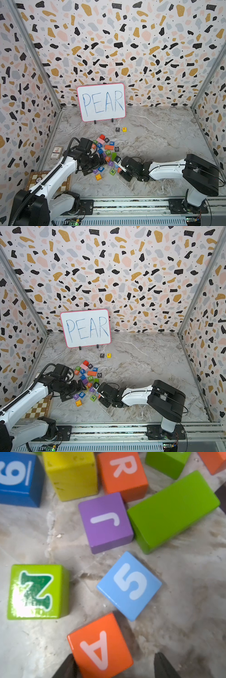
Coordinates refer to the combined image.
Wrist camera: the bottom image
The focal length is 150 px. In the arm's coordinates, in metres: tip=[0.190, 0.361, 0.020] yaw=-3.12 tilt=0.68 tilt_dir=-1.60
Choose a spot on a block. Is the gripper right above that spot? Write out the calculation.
Block: pixel (100, 650)
Going straight down, the gripper lands at: (117, 662)
Error right in the picture ≈ -0.011 m
Error up in the picture ≈ 0.009 m
Picture right, in the arm's axes = (cos(yaw), sin(yaw)) = (cos(-3.12), sin(-3.12)) = (-1.000, -0.022)
Picture up, in the arm's axes = (-sin(yaw), cos(yaw)) = (0.022, -1.000)
Move = error right × picture right + error up × picture up = -0.011 × (-1.000, -0.022) + 0.009 × (0.022, -1.000) = (0.011, -0.009) m
Goal = tip + move = (0.190, 0.361) + (0.011, -0.009) = (0.201, 0.352) m
Length of the move = √(0.011² + (-0.009)²) = 0.014 m
Lined up (within 0.02 m)? 0.014 < 0.02, so yes
